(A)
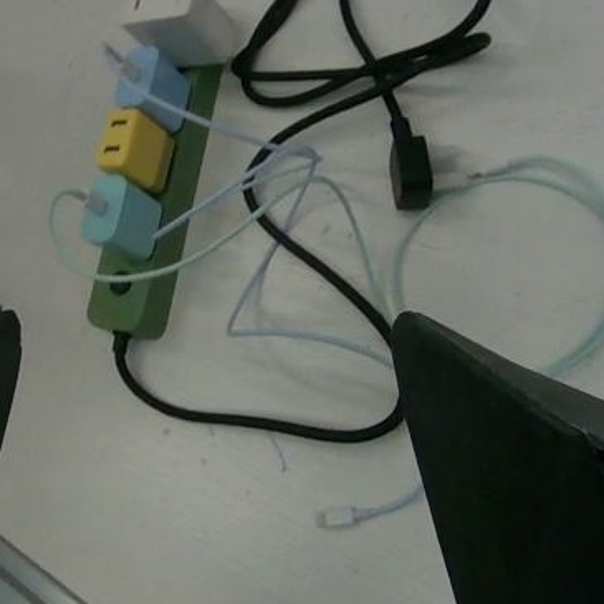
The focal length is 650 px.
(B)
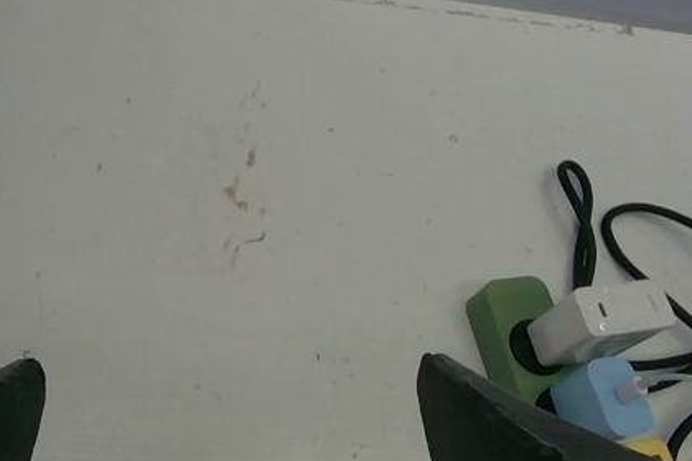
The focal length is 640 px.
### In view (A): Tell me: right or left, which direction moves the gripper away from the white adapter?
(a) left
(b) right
b

